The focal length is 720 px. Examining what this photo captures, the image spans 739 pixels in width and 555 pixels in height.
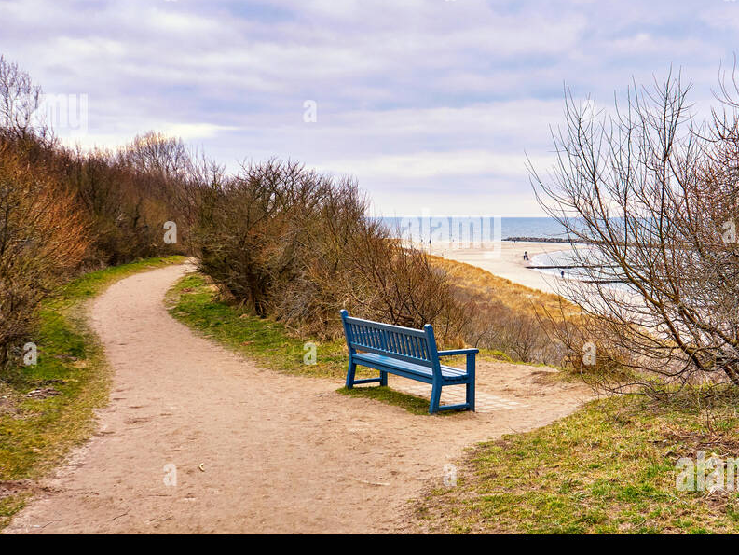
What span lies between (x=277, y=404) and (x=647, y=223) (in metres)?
5.29

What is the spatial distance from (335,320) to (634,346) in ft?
28.8

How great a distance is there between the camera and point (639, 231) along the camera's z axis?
824 centimetres

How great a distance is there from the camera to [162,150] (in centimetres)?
7069

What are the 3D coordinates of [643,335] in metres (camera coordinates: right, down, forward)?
(3.26, 0.69, 8.31)

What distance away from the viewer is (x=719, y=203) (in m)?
7.66

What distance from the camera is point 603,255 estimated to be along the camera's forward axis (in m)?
8.54

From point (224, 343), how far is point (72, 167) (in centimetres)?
2857

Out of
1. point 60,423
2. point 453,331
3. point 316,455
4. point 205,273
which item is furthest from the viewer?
point 205,273

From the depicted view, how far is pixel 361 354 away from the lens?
35.3ft

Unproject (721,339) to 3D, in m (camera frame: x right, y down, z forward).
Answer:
(4.00, 0.70, 7.84)

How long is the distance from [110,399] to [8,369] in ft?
7.14

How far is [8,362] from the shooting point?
12.0 m

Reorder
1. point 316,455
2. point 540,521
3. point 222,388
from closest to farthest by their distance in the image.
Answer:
point 540,521, point 316,455, point 222,388

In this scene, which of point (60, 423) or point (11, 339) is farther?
point (11, 339)

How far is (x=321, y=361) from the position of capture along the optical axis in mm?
13490

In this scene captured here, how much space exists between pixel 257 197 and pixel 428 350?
1250 cm

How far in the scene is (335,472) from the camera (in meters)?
6.46

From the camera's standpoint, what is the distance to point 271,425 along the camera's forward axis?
8511 millimetres

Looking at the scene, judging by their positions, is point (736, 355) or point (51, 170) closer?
point (736, 355)

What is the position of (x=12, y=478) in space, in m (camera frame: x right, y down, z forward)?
(-3.00, 1.71, 6.53)

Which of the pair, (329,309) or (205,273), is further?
(205,273)

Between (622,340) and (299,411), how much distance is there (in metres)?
4.10
